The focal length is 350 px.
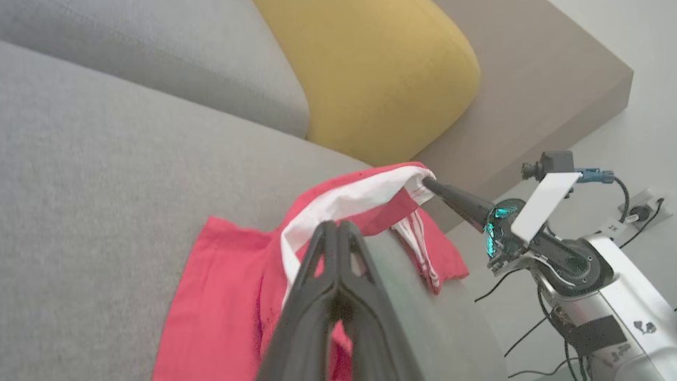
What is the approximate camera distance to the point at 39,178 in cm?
20.9

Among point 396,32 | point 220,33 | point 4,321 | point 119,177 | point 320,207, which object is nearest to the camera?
point 4,321

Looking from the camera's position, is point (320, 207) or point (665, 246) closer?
point (320, 207)

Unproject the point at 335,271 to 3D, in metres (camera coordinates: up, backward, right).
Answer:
(-0.020, -0.083, -0.001)

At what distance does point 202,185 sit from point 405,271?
311 mm

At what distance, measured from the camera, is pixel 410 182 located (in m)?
0.369

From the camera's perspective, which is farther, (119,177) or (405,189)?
(405,189)

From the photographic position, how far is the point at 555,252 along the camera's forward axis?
11.42 inches

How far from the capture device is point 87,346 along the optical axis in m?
0.171

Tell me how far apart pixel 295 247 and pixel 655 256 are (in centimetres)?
110.4

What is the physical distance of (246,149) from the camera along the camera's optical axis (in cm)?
40.7

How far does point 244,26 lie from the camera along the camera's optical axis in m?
0.746

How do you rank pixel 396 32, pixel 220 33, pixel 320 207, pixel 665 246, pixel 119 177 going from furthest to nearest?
pixel 665 246
pixel 396 32
pixel 220 33
pixel 320 207
pixel 119 177

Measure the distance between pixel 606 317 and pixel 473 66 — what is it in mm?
688

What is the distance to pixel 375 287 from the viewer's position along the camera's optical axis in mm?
78

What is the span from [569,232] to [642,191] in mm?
219

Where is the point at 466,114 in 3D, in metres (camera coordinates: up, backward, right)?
(0.211, -0.963, 0.352)

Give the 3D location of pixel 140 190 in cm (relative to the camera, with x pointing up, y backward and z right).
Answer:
(0.0, -25.6, -14.9)

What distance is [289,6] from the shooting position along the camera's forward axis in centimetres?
97.8

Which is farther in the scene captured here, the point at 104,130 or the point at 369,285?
the point at 104,130

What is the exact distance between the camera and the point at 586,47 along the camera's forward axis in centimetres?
82.1

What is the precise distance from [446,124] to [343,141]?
310 mm

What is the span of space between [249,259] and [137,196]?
0.094 m
